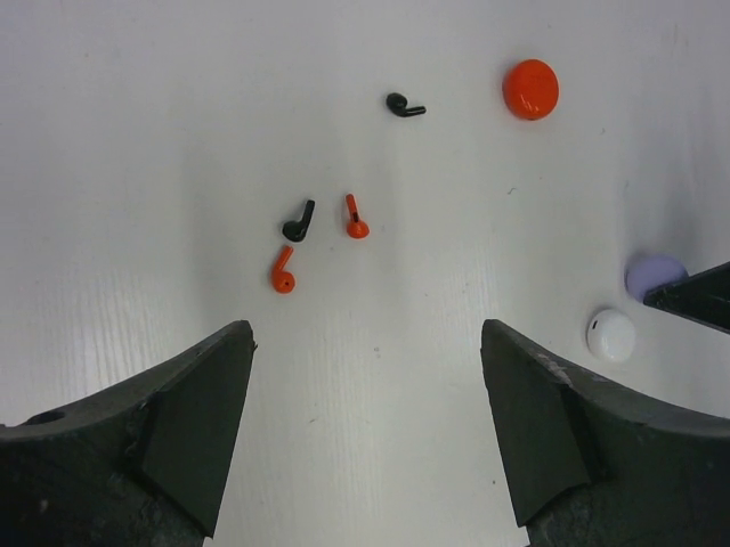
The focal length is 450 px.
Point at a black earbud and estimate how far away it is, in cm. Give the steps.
Pixel: (294, 228)
Edges: (286, 238), (313, 212)
Apparent size = sqrt((313 - 286)^2 + (238 - 212)^2) = 37 px
Real size: about 2.6 cm
Depth = focal length * real size / apparent size = 450 * 2.6 / 37 = 31.6 cm
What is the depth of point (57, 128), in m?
0.26
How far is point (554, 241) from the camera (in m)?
0.39
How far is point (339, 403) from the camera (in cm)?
32.0
